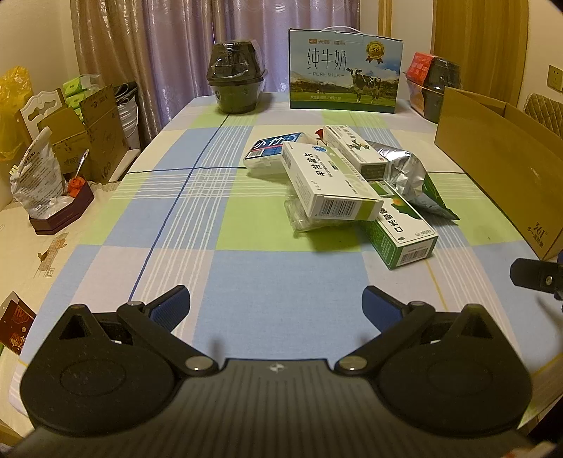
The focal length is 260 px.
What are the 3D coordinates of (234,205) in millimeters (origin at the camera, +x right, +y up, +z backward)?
(-52, 23, -317)

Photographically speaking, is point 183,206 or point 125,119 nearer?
point 183,206

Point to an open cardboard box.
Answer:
[500,162]

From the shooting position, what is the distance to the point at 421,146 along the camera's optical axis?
446 millimetres

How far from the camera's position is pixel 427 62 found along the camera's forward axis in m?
0.49

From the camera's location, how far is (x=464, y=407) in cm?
3.6

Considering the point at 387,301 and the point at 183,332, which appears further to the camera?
the point at 183,332

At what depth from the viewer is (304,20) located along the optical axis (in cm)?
113.0

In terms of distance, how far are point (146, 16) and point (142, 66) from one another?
330mm

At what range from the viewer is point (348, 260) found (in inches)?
9.71

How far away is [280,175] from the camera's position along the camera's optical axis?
14.42 inches

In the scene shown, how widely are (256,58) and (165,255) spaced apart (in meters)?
0.48

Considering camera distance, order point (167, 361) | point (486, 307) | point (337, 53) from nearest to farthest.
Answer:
point (167, 361) < point (486, 307) < point (337, 53)

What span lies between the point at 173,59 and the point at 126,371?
165.9cm

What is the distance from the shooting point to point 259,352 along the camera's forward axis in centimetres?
18.1

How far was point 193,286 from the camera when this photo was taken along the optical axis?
0.23 metres

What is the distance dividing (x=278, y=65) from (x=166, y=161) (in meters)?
1.24

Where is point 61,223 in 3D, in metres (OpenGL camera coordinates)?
(-0.763, 0.003, -0.696)

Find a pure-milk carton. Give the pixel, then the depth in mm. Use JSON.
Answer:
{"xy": [345, 70], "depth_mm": 521}
